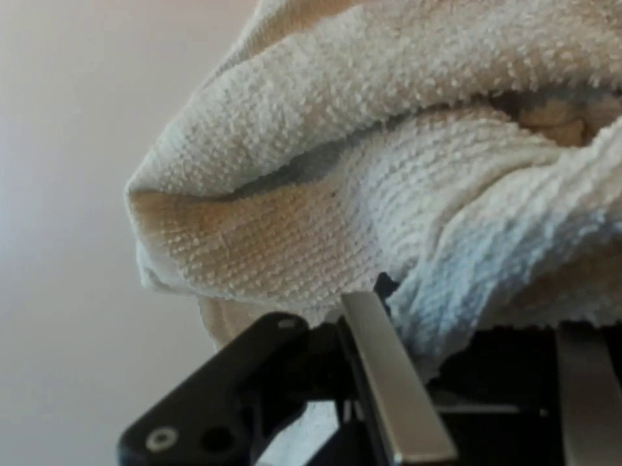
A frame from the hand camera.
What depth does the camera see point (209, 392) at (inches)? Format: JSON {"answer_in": 3.6}
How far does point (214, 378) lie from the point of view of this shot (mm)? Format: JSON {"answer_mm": 96}
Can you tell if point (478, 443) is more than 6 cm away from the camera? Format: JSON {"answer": true}
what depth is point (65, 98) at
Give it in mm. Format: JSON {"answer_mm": 237}
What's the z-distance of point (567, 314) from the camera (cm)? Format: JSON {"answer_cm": 10.5}
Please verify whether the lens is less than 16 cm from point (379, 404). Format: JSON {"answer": true}
